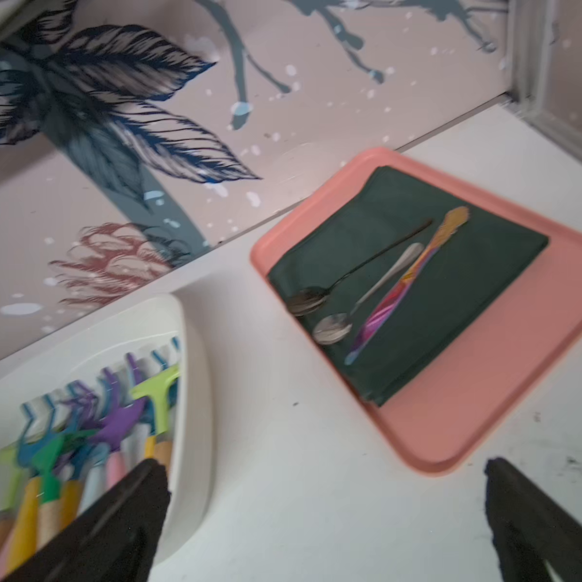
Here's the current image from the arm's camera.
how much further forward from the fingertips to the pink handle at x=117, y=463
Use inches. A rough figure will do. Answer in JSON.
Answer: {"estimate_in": 7}
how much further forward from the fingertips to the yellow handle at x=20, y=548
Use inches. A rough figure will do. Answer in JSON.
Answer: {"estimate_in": 5}
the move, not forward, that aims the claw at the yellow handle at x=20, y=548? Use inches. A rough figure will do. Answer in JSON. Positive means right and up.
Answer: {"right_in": -12, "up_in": -11}
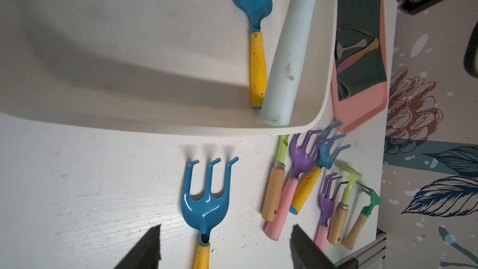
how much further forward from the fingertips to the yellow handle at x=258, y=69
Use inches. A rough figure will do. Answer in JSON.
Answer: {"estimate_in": 8}
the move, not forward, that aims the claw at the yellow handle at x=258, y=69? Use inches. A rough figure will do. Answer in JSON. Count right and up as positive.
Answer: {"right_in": 2, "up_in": 2}
